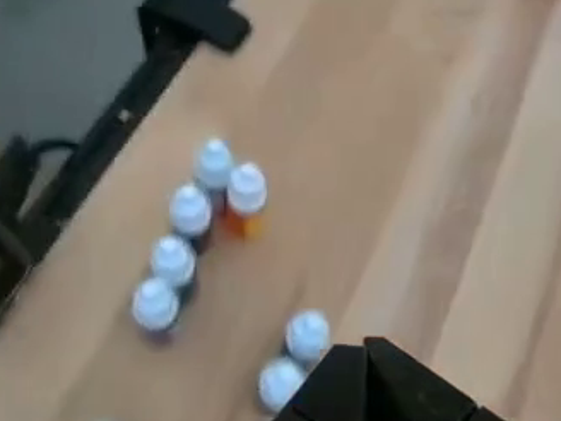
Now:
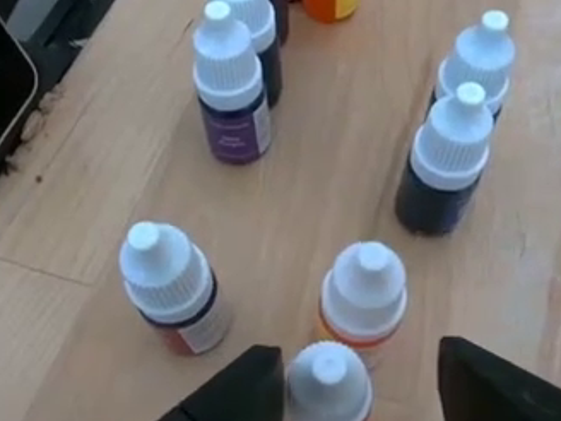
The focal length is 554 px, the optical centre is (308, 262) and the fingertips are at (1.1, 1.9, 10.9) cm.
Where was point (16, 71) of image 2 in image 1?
[15, 265]
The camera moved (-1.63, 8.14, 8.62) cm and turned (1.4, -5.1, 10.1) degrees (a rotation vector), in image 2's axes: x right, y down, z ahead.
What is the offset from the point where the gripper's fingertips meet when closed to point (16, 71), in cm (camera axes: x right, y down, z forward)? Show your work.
In image 1: (15, 265)
Lens distortion: small
Without the rotation = (15, 265) rotated by (-1.4, 5.1, -10.1) degrees = (81, 323)
Shift in y = 323 − 71 = 252 px
Pixels from centre = 323 − 262 = 61 px
Depth = (focal length × move down − pixels from centre × move ahead) ÷ shift = (554 × 8.14 − 61 × 8.62) ÷ 252 = (4509.56 − 525.82) ÷ 252 = 3983.74 ÷ 252 = 15.8 cm
Right of the camera = (x − centre x) × depth ÷ focal length = (16 − 308) × 15.8 ÷ 554 = -8.3 cm
Down from the camera = (y − centre y) × depth ÷ focal length = (71 − 262) × 15.8 ÷ 554 = -5.4 cm
Offset = (right, down, depth) − fingertips = (-8.3, -5.4, 15.8) − (1.1, 1.9, 10.9) = (-9.4, -7.3, 4.9) cm
Between the fingers? no
